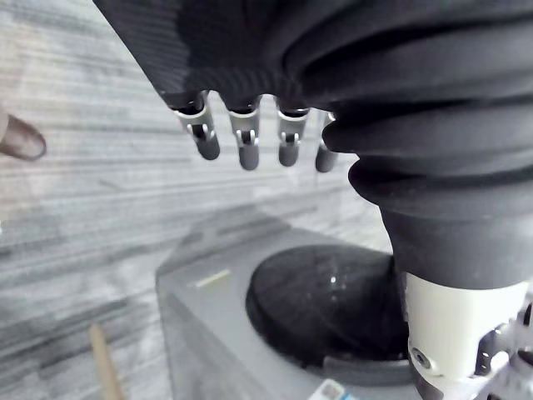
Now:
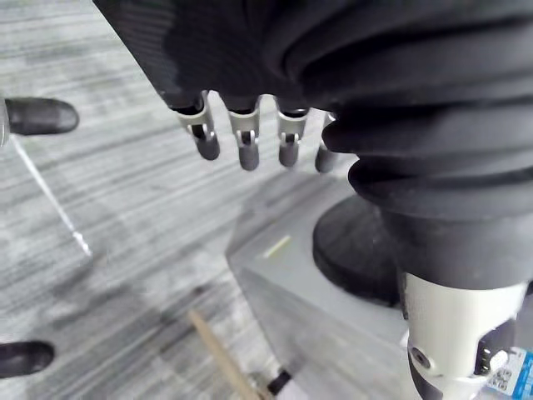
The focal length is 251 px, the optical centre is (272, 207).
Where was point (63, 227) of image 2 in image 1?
out of view
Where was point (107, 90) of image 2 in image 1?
[90, 74]
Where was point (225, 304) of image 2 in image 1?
[136, 328]
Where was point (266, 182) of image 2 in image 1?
[223, 211]
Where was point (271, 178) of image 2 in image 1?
[231, 208]
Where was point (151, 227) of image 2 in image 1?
[83, 223]
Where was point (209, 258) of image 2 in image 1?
[136, 273]
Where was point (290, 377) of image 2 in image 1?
out of view
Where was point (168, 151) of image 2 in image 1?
[132, 151]
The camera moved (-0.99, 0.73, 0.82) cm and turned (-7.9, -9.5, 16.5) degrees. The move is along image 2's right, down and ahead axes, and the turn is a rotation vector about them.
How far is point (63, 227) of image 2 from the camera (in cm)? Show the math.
In image 1: out of view, so can't triangulate
Depth by eye ≈ 52.5 cm
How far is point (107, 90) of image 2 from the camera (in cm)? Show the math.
In image 1: (90, 74)
Lens distortion: small
Without the rotation = (90, 74) rotated by (7.9, 9.5, -16.5) degrees = (105, 96)
Parallax in y = 96 - 90 = 6 px, too small to triangulate
Depth by eye ≈ 54.5 cm
